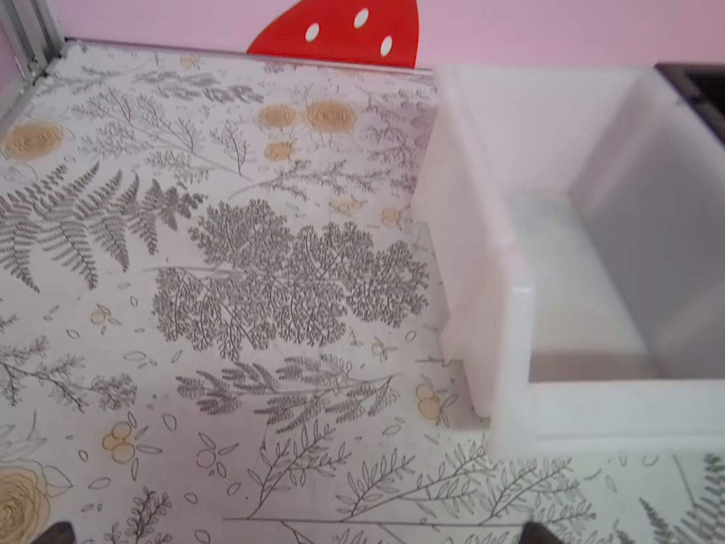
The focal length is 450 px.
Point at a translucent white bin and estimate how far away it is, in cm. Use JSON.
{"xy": [640, 289], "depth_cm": 24.1}
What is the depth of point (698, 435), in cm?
17.5
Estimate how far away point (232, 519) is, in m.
0.185
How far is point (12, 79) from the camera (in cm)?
40.2
